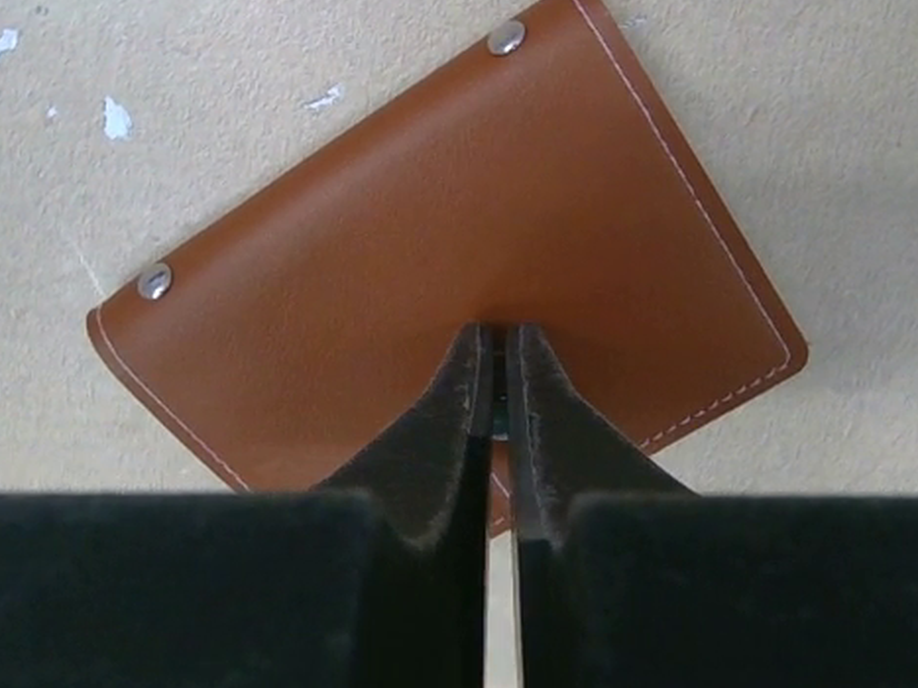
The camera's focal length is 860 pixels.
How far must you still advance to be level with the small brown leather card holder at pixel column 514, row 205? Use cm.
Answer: 2.0 centimeters.
